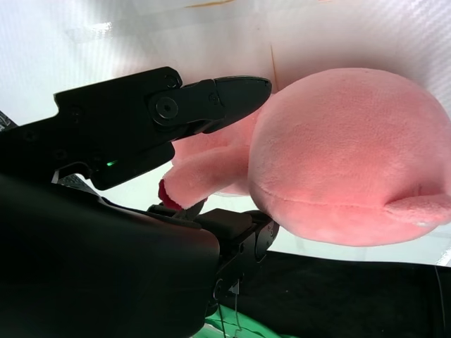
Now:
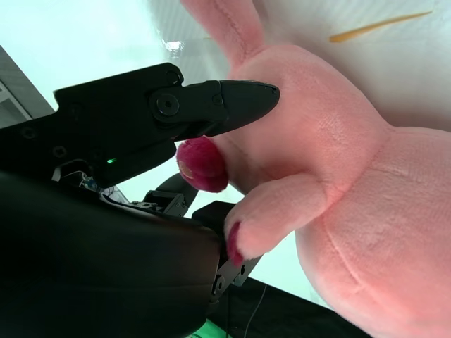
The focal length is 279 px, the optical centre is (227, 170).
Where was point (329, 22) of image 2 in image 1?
out of view
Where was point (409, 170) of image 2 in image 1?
[431, 104]
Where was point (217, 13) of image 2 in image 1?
out of view
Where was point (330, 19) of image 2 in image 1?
out of view
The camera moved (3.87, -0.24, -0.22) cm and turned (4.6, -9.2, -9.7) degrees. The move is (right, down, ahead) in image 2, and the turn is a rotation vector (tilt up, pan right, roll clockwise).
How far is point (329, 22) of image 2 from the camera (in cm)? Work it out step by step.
Match in image 1: out of view, so can't triangulate
Estimated depth ~ 14.3 cm
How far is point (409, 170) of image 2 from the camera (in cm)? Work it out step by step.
Match in image 1: (431, 104)
Lens distortion: small
Without the rotation = (431, 104) rotated by (-4.6, 9.2, 9.7) degrees = (514, 163)
Shift in x = 514 - 409 = 105 px
Pixels from centre = 514 - 227 = 287 px
Depth = (focal length * move right - pixels from centre * move ahead) / shift = (279 * 3.87 - 287 * (-0.22)) / 105 = (1079.73 - (-63.14)) / 105 = 1142.87 / 105 = 10.9 cm
